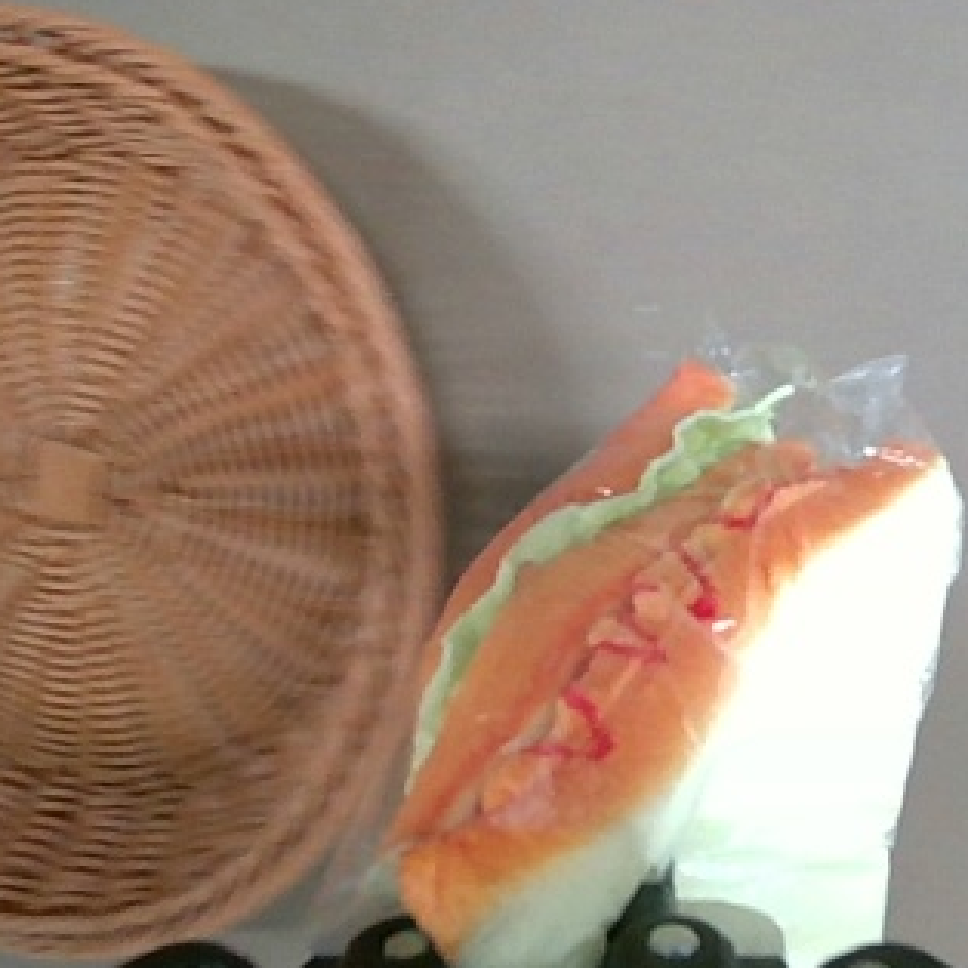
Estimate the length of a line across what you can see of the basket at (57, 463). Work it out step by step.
Real size ≈ 28.8 cm
Edge pixels: (55, 16), (55, 954)
Size in pixels = 954 - 16 = 938 px
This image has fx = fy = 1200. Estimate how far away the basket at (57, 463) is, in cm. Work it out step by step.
Distance = focal length × real size / size in pixels = 1200 × 28.8 / 938 = 36.8 cm
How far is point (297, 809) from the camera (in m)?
0.350
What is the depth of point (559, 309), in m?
0.373
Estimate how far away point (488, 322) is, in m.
0.379
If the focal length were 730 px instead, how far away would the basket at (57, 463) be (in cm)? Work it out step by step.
Distance = focal length × real size / size in pixels = 730 × 28.8 / 938 = 22.4 cm
